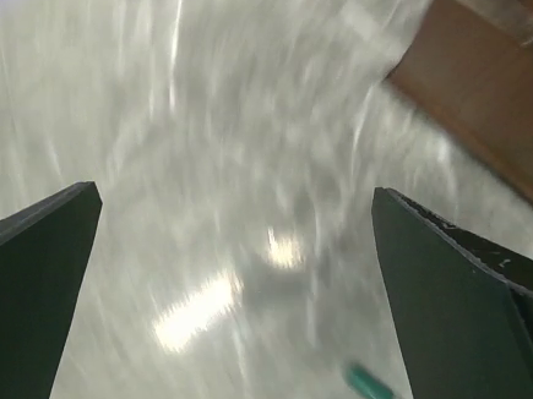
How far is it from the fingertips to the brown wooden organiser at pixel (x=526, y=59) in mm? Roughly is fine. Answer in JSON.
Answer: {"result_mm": 134}
